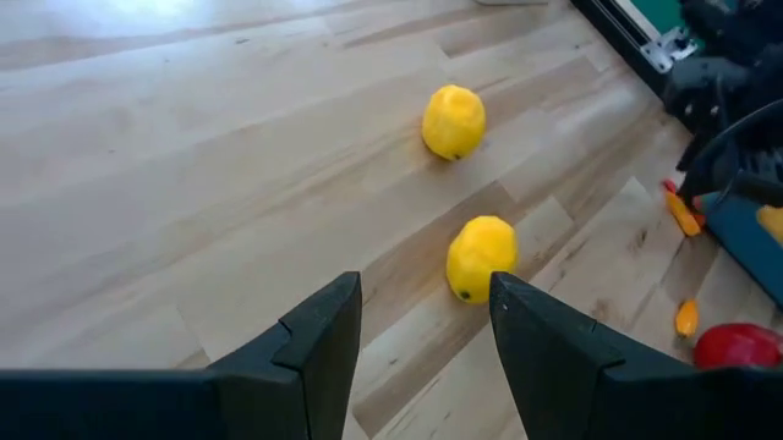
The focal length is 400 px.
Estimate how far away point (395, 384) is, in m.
0.252
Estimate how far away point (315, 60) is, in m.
0.344
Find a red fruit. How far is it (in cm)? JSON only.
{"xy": [735, 344], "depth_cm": 33.0}
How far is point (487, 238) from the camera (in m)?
0.273
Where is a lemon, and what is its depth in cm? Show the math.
Pixel: (482, 249)
Opposite edges: (453, 290), (508, 224)
Size in pixels = sqrt((508 - 453)**2 + (290 - 224)**2) = 86 px
Physical size ~ 6.2 cm
Depth = focal length * physical size / size in pixels = 400 * 6.2 / 86 = 28.8 cm
